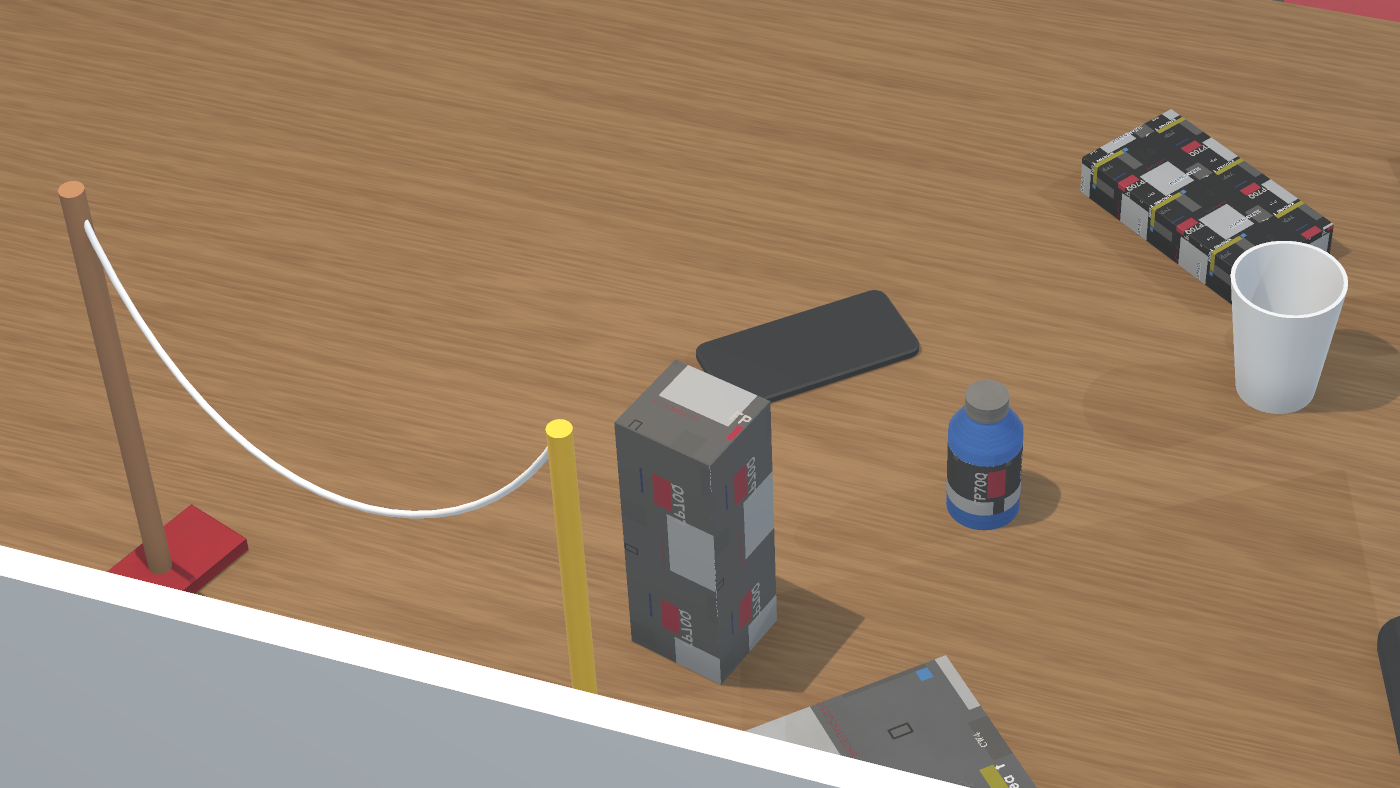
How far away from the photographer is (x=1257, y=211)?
2.299 m

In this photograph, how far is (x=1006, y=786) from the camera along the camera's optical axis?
1.927 metres

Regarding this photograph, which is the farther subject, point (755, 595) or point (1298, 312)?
point (1298, 312)

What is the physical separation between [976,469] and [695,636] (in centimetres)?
23.2

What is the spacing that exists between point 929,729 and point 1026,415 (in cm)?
32.5

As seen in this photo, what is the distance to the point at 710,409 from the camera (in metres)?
1.919

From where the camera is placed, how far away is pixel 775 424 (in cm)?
220.6

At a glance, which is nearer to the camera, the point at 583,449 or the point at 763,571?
the point at 763,571

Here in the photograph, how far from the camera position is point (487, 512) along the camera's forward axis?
7.063ft

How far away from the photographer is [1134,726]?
199.1cm

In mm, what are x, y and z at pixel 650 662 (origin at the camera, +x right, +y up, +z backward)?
(-33, -181, -2046)

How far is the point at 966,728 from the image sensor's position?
1.962m

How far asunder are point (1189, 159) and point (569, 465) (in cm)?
84.2

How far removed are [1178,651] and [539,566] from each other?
44.2 cm

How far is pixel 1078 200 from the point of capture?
2372 millimetres

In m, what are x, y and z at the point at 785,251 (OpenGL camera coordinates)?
(0.066, 0.110, -2.342)

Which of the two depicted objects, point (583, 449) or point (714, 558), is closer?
point (714, 558)

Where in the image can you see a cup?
(1283, 322)
